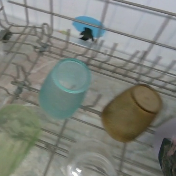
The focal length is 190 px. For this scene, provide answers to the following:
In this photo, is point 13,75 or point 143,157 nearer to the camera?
point 143,157

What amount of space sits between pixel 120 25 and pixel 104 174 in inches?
13.45

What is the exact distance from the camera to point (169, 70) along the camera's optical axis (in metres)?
0.468

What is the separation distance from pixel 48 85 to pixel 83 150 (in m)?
0.103

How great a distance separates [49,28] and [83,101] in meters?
0.237

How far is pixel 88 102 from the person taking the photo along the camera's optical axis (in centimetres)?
39.9

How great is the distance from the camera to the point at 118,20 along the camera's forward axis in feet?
1.450

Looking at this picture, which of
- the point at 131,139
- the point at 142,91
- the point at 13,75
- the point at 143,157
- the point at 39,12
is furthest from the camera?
the point at 39,12

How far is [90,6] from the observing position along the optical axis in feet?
1.419

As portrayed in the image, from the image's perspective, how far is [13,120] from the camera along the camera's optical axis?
0.793ft

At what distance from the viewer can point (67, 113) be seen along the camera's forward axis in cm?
30.2

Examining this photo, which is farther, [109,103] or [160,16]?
[160,16]

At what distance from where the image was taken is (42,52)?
1.483 ft

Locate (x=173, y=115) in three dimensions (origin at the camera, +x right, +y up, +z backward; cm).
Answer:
(17.5, -5.5, -41.0)

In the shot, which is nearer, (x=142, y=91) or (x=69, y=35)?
(x=142, y=91)

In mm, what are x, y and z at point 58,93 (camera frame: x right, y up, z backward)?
(-42, -8, -257)

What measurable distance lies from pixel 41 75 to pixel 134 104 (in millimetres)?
233

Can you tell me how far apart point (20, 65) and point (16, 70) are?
0.015 m

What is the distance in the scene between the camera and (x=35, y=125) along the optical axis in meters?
0.284

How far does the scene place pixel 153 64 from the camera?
0.480 meters

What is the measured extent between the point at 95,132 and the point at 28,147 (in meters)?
0.149

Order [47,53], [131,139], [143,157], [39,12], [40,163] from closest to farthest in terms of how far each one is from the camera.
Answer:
[131,139] < [40,163] < [143,157] < [47,53] < [39,12]

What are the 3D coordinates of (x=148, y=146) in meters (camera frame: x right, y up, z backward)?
(0.112, -0.110, -0.369)
